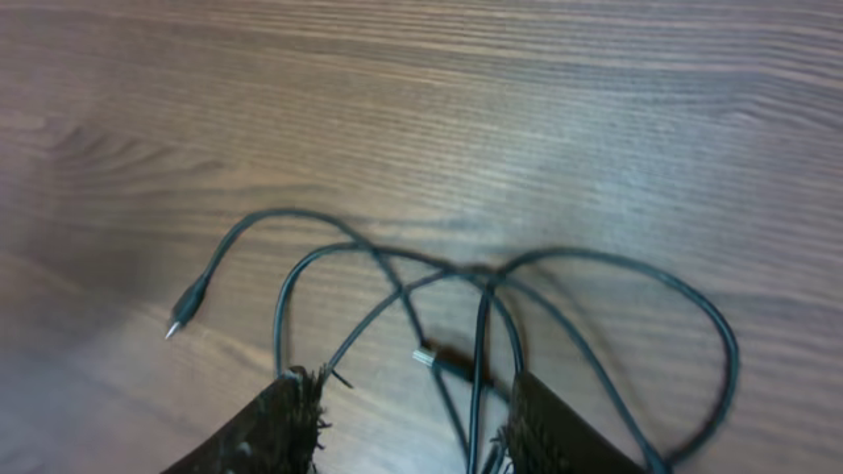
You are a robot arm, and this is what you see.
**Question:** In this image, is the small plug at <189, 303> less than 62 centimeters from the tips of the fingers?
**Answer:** Yes.

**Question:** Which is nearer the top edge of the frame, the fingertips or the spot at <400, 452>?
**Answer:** The fingertips.

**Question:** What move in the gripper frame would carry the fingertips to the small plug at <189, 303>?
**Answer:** 16.4 centimeters left / 9.8 centimeters down / 18.1 centimeters forward.

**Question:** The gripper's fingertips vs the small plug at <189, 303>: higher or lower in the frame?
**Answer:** Lower.

